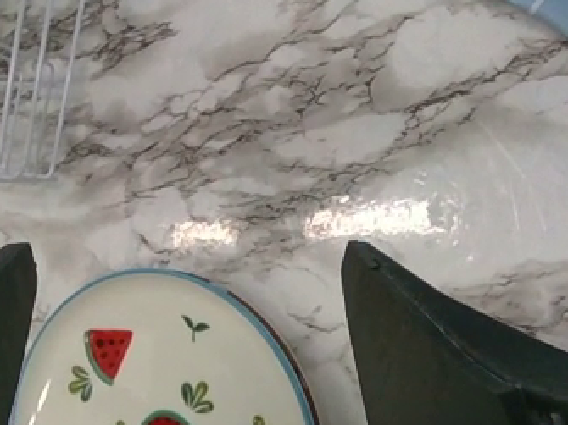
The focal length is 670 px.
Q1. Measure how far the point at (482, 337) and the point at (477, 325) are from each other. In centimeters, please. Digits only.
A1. 0.5

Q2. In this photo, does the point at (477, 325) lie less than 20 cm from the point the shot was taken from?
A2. Yes.

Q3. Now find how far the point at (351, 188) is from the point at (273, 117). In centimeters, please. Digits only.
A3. 6.4

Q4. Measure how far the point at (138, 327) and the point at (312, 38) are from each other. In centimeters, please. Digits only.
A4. 19.8

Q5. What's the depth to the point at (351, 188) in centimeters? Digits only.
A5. 36.5

